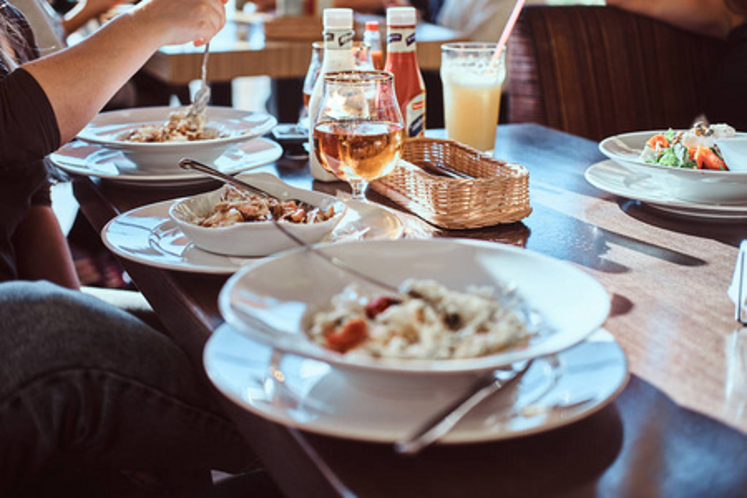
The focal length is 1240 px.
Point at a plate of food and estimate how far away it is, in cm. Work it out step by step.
Location: (422, 309)
Edges: (219, 302), (608, 306)
Span in the image = √((608 − 219)² + (306 − 302)²) = 389 px
Actual span ≈ 27.8 cm
Distance from the camera = focal length × actual span / span in the image = 1240 × 27.8 / 389 = 88.6 cm
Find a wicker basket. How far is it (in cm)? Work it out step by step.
Location: (457, 185)
Edges: (374, 181), (528, 198)
Span in the image = √((528 − 374)² + (198 − 181)²) = 155 px
Actual span ≈ 16.0 cm
Distance from the camera = focal length × actual span / span in the image = 1240 × 16.0 / 155 = 128.0 cm
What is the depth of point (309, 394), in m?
0.864
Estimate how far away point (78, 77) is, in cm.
134.2
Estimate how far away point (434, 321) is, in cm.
85.7
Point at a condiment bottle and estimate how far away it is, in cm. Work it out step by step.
Location: (329, 65)
Edges: (312, 175), (342, 9)
Span in the image = √((342 − 312)² + (175 − 9)²) = 169 px
Actual span ≈ 19.7 cm
Distance from the camera = focal length × actual span / span in the image = 1240 × 19.7 / 169 = 144.5 cm
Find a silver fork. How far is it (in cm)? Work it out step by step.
Location: (458, 409)
Edges: (397, 452), (530, 361)
Span in the image = √((530 − 397)² + (452 − 361)²) = 161 px
Actual span ≈ 10.6 cm
Distance from the camera = focal length × actual span / span in the image = 1240 × 10.6 / 161 = 81.6 cm
